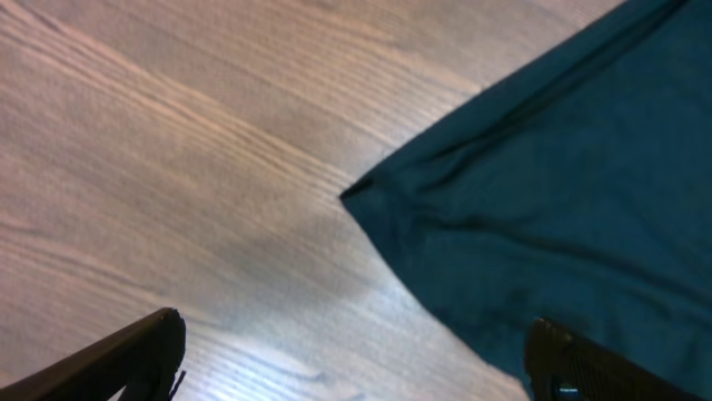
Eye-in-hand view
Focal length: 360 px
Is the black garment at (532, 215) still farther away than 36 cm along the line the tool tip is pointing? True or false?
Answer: false
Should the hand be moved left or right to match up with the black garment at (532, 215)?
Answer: Looks like right.
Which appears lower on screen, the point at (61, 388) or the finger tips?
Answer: In the picture, the point at (61, 388) appears lower than the finger tips.
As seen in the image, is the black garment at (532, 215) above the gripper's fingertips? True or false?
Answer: True.
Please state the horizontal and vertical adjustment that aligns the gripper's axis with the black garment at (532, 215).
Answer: Move 15.3 cm to the right and 7.7 cm down.
